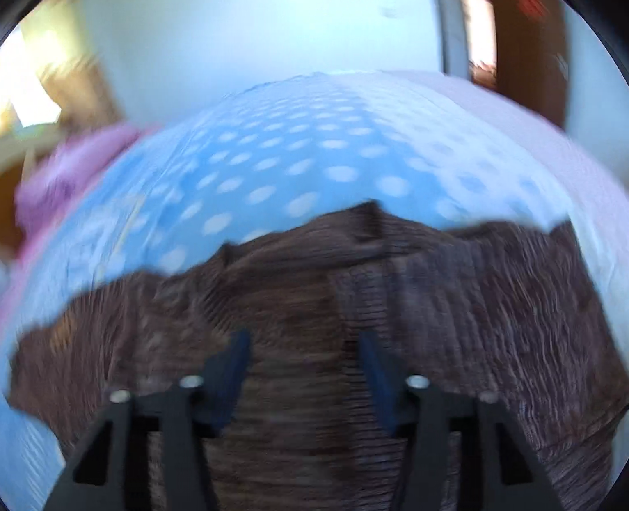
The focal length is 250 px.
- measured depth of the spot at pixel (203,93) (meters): 1.542
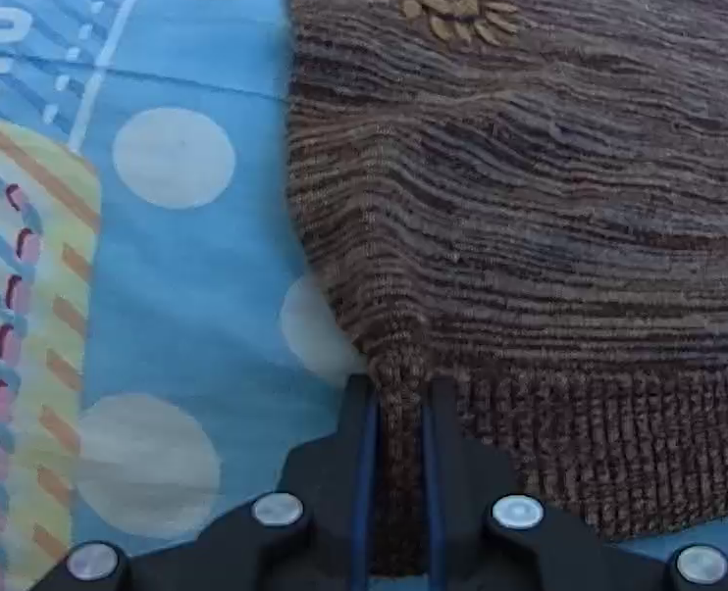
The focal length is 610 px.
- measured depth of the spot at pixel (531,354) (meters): 0.130
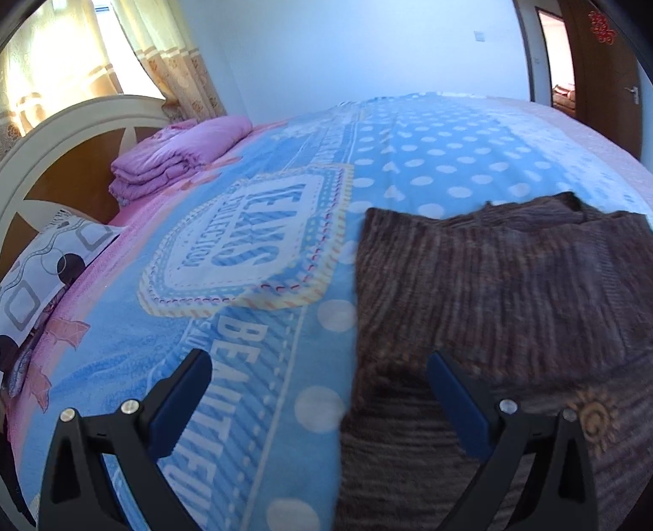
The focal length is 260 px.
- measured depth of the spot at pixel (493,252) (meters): 0.186
